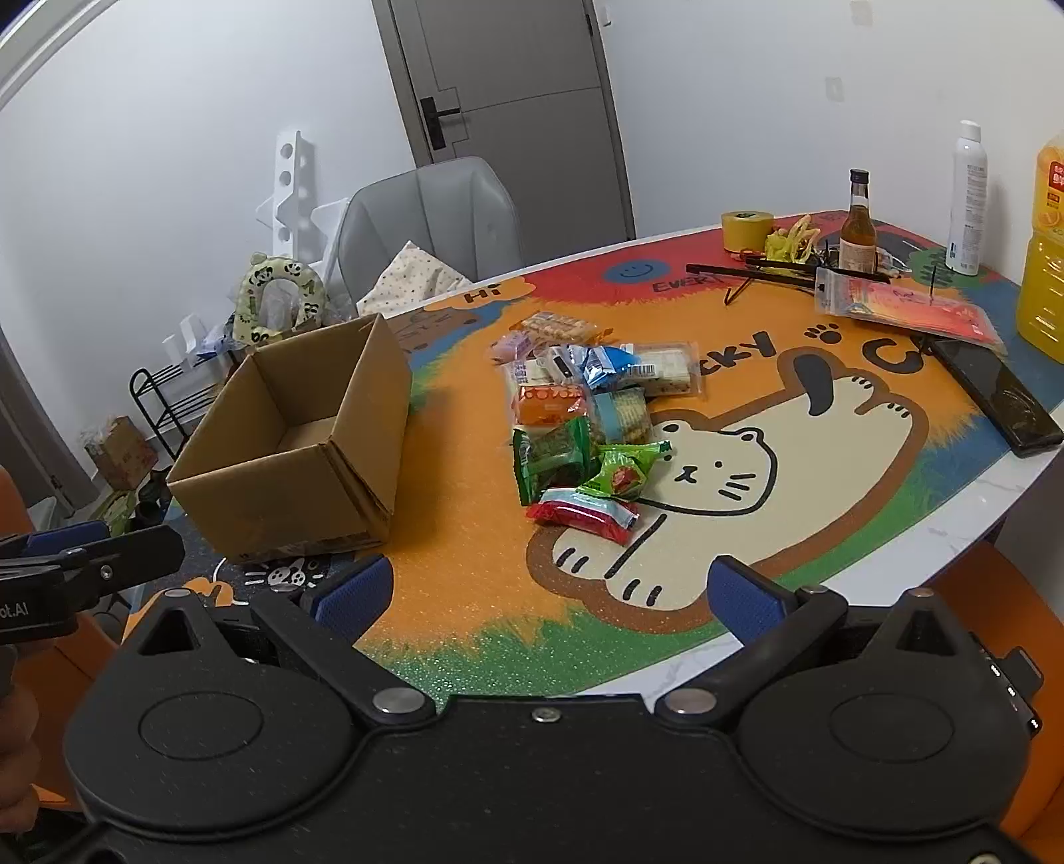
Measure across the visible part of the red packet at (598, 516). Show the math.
True span: about 6.5 cm
Edges: (539, 501), (633, 526)
Apparent span = sqrt((633 - 539)^2 + (526 - 501)^2) = 97 px
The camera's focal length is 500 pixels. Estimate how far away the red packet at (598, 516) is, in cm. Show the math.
Depth = focal length * true span / apparent span = 500 * 6.5 / 97 = 33.5 cm
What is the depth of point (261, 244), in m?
1.765
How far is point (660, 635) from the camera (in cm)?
25.1
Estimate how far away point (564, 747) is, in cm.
4.9
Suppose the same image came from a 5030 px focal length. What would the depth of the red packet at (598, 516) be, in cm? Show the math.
Depth = focal length * true span / apparent span = 5030 * 6.5 / 97 = 337.1 cm
